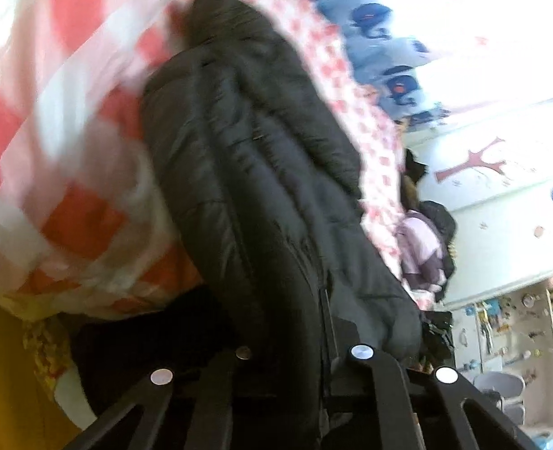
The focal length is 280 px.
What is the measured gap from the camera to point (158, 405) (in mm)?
55

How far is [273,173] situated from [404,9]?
133.5 cm

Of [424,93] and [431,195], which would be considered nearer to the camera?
[424,93]

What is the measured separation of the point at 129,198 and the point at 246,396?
0.172m

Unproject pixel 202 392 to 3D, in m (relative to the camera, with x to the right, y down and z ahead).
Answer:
(-0.020, 0.044, 0.062)

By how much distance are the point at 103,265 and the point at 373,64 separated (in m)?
1.575

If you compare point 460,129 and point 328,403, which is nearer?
point 328,403

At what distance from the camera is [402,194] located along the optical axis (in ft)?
4.629

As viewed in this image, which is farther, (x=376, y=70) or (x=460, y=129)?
(x=460, y=129)

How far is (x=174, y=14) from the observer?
301 millimetres

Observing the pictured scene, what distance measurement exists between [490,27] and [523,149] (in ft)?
3.465

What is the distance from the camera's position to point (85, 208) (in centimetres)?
16.2

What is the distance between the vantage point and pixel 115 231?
18.6cm

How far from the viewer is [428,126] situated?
1.707 metres

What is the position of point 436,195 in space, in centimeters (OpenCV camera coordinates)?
(119.0, -22.2, 183.0)

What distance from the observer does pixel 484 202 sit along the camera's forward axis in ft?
5.223

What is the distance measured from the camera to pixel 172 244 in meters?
0.230
